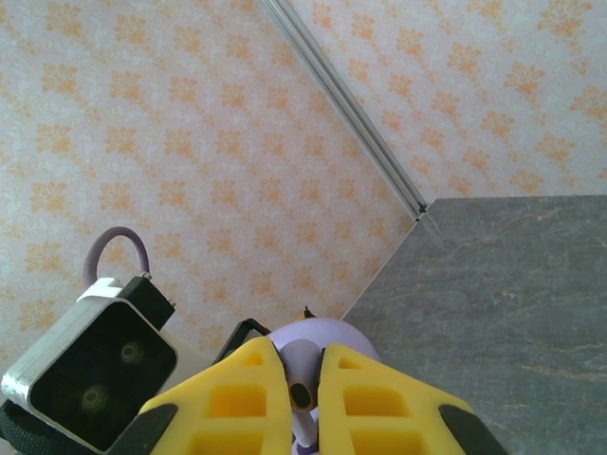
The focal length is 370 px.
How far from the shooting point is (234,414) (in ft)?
0.239

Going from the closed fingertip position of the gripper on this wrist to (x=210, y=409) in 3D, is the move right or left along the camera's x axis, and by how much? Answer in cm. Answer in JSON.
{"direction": "left", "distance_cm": 1.8}

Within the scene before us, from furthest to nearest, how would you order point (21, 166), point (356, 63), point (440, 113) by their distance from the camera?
1. point (356, 63)
2. point (440, 113)
3. point (21, 166)

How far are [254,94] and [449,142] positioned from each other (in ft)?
1.293

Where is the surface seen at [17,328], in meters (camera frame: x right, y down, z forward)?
(-0.450, 0.162, 0.570)

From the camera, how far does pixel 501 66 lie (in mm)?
539

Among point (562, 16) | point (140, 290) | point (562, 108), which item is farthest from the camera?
point (562, 108)

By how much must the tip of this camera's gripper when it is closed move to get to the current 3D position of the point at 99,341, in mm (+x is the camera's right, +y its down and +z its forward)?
(-72, 5, 34)

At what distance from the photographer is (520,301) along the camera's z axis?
0.527 metres

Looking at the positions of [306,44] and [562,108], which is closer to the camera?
[562,108]

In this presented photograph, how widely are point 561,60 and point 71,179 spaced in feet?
2.418

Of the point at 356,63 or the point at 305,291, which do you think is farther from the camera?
the point at 305,291

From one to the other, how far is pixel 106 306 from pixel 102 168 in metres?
0.571

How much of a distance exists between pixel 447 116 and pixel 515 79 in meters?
0.147

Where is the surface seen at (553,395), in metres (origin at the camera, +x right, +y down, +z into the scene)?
(0.277, 0.193, 0.412)

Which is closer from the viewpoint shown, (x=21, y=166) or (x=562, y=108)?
(x=562, y=108)

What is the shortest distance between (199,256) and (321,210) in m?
0.279

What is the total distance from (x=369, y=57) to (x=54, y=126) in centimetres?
55.5

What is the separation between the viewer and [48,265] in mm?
587

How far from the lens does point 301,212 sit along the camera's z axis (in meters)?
0.795

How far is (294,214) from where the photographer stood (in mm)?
788

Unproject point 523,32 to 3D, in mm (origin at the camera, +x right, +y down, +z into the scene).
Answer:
(285, -254, 485)

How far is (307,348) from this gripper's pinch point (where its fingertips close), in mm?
4

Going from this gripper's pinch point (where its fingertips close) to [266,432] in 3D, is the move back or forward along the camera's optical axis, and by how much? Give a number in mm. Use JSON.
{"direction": "back", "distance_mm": 37}

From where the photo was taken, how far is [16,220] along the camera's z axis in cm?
56.4

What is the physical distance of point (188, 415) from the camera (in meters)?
0.061

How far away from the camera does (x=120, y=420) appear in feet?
0.430
